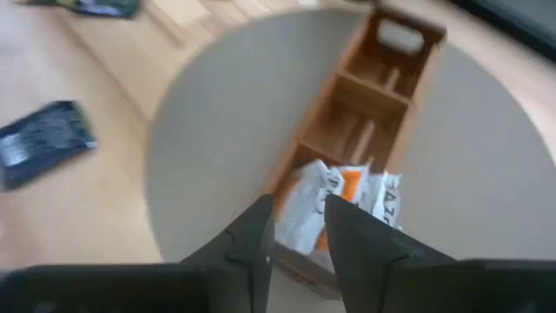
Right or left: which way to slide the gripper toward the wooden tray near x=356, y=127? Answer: right
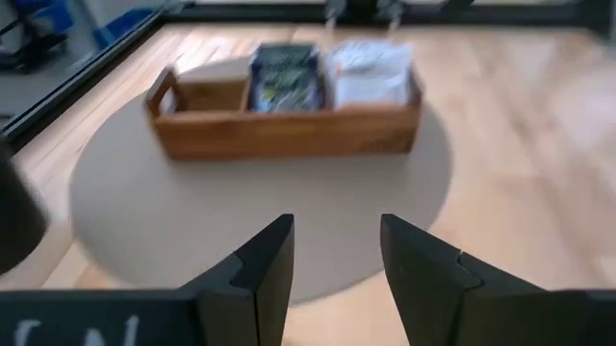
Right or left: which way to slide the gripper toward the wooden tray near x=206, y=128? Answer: left
